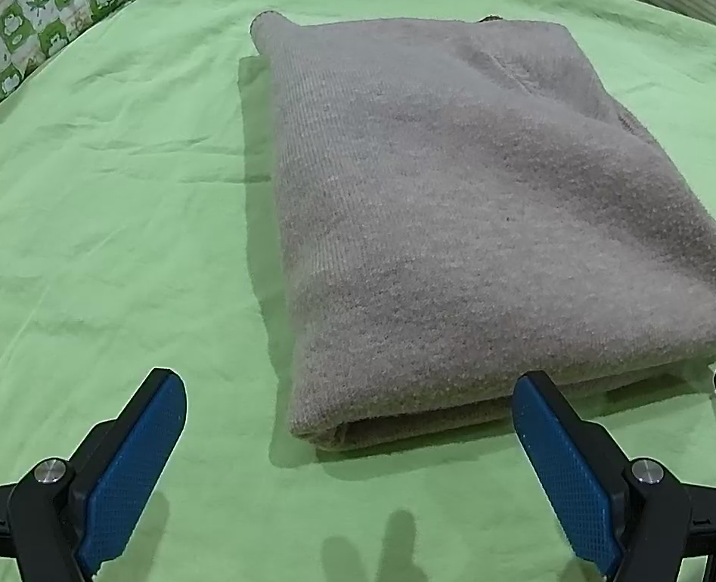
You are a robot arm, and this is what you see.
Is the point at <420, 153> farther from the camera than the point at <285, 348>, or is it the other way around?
The point at <285, 348>.
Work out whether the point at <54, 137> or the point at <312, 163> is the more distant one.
The point at <54, 137>.
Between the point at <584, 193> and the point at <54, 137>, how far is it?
Roughly 33.7cm.
